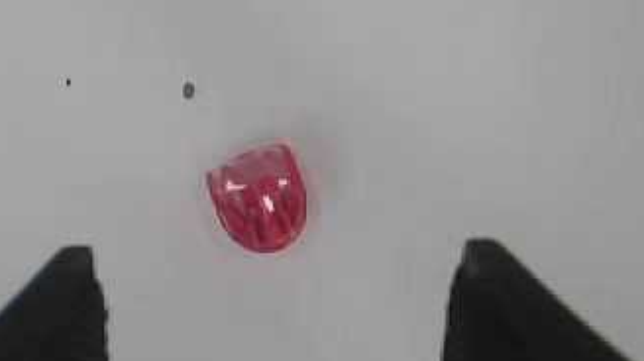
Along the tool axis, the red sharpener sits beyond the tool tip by 8.9 inches.
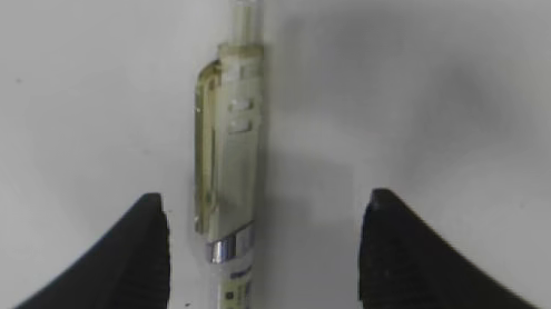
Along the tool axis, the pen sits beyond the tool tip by 0.3 inches.
